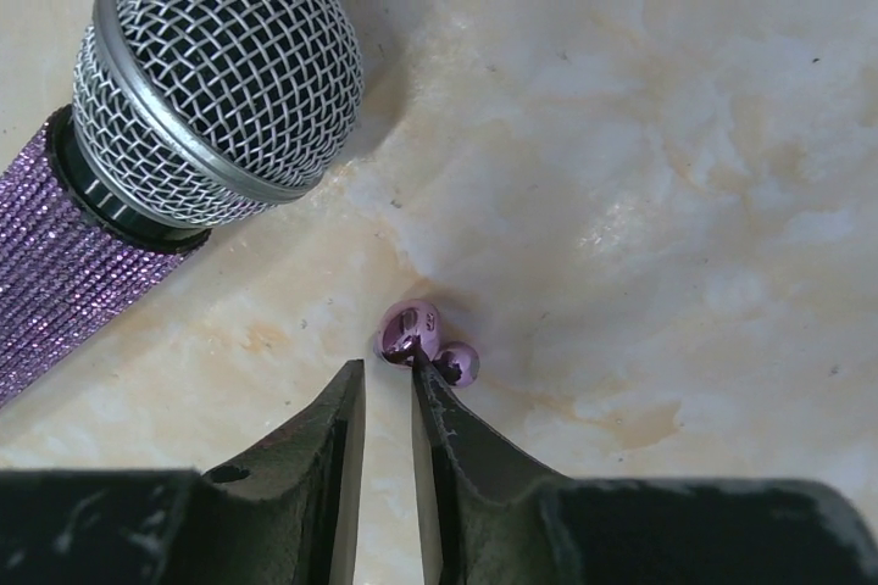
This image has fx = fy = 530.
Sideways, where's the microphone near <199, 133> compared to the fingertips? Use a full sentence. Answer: The sideways correction needed to align the end effector with the microphone near <199, 133> is 1.2 inches to the left.
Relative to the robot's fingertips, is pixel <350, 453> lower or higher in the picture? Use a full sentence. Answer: In the picture, pixel <350, 453> appears lower than the robot's fingertips.
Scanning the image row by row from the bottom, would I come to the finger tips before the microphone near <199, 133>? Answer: Yes.
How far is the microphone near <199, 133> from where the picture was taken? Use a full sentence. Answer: The distance between the lens and the microphone near <199, 133> is 3.4 inches.
